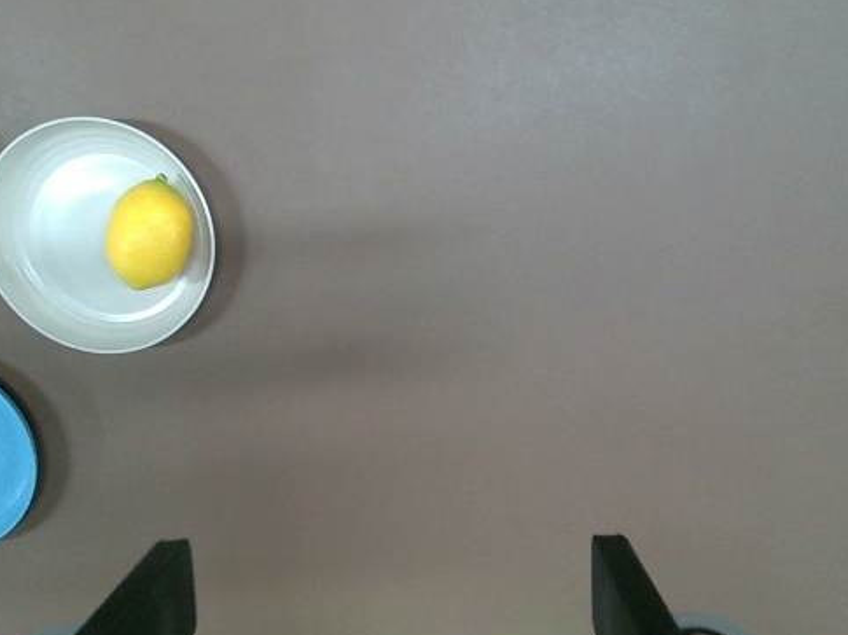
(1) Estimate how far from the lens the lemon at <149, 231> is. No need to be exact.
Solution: Roughly 52 centimetres.
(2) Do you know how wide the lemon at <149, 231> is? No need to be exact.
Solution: Maybe 7 centimetres.
